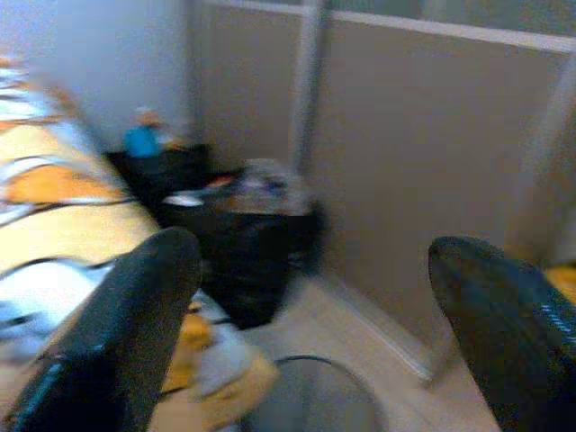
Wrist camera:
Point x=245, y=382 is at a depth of 0.49 m.
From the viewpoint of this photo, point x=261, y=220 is 0.98 m away.
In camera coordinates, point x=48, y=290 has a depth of 0.32 m.
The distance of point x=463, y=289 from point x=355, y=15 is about 0.96 m.
